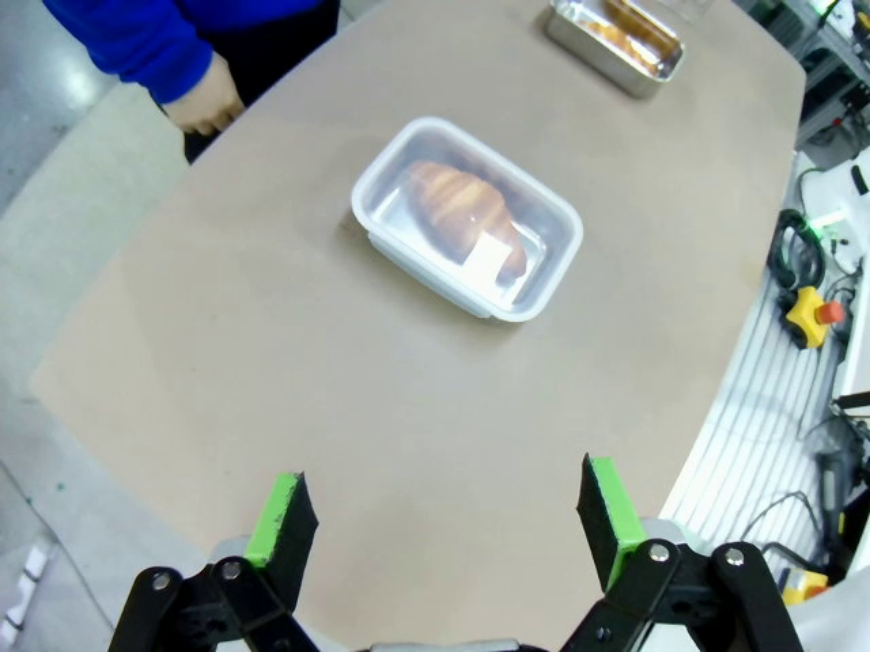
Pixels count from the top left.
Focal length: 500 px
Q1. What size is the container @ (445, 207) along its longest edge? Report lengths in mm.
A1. 195 millimetres

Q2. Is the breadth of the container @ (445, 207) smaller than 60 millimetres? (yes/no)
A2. no

